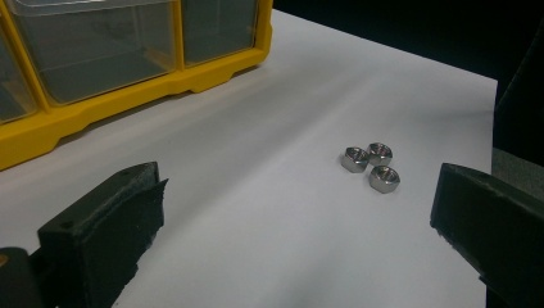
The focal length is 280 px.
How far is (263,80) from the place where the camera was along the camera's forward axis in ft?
1.15

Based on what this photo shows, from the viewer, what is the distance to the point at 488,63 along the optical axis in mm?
1030

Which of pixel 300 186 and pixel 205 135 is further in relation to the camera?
pixel 205 135

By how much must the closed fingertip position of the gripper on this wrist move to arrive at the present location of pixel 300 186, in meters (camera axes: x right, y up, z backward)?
(0.013, -0.018, -0.109)

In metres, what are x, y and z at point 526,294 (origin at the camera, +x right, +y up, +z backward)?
(0.057, -0.032, -0.063)

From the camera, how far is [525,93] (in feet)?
3.63

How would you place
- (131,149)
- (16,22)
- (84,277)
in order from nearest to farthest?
(84,277) < (16,22) < (131,149)

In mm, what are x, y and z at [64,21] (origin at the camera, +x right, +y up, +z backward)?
(-141, 91, -188)

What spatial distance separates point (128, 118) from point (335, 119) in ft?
0.68

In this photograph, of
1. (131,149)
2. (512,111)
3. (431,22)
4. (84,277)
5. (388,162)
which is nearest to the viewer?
(84,277)

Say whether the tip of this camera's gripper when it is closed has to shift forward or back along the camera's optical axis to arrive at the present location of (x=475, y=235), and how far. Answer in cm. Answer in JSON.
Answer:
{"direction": "back", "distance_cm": 4.0}

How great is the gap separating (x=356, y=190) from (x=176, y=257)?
14.5 centimetres

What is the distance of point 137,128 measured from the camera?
9.62 inches

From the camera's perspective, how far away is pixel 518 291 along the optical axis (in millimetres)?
64

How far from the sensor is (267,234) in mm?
186

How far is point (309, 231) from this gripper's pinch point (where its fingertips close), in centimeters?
9.2

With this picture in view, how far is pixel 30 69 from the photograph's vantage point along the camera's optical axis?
0.18m

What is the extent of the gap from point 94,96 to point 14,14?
0.07 metres

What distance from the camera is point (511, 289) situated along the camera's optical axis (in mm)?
65

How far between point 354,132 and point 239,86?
143 mm

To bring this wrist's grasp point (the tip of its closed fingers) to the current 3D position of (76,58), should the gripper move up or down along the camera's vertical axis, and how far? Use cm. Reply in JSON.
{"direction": "up", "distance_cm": 7.9}

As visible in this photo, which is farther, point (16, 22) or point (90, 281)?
point (16, 22)

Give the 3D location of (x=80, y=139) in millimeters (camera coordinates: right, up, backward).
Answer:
(-156, 12, -224)

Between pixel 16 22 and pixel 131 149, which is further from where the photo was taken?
pixel 131 149

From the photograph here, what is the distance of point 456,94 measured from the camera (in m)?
0.41

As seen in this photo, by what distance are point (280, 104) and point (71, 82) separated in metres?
0.19

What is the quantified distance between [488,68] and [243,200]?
4.044ft
